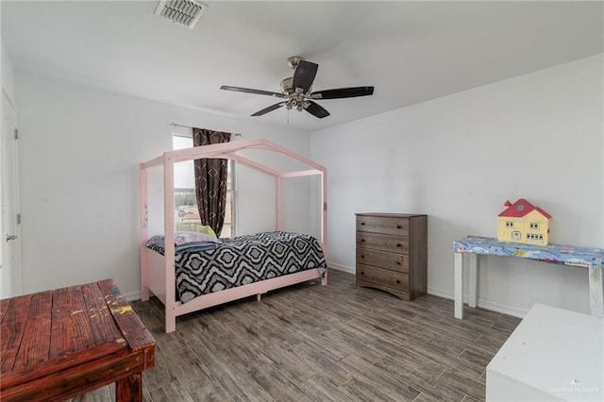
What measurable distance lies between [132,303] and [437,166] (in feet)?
13.5

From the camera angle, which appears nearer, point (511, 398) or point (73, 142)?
point (511, 398)

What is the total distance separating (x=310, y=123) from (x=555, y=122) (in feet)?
10.0

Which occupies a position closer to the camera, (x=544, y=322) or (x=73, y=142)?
(x=544, y=322)

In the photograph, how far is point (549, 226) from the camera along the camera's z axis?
269cm

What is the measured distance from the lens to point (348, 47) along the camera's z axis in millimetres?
2244

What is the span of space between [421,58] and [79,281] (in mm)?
4180

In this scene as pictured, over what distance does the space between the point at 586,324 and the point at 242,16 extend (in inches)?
103

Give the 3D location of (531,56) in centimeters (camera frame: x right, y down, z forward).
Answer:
(204, -129, 243)

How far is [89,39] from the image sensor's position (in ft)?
6.92

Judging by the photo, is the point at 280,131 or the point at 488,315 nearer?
the point at 488,315

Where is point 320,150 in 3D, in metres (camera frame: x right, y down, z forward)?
(0.34, -0.94, 5.09)

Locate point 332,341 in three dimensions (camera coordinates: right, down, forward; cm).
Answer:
(27, 125, 243)

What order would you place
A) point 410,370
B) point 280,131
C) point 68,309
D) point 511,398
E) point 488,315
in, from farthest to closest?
1. point 280,131
2. point 488,315
3. point 410,370
4. point 68,309
5. point 511,398

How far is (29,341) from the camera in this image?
1.02 metres

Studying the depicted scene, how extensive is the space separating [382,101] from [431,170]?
1.10 metres

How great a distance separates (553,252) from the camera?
233cm

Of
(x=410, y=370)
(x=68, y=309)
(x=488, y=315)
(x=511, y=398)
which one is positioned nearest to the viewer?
(x=511, y=398)

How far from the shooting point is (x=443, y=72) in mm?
2719

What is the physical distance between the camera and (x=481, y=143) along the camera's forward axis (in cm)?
312

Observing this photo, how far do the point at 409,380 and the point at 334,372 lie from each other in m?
0.52

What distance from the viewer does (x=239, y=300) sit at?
3.38 m

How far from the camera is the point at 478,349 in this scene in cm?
227
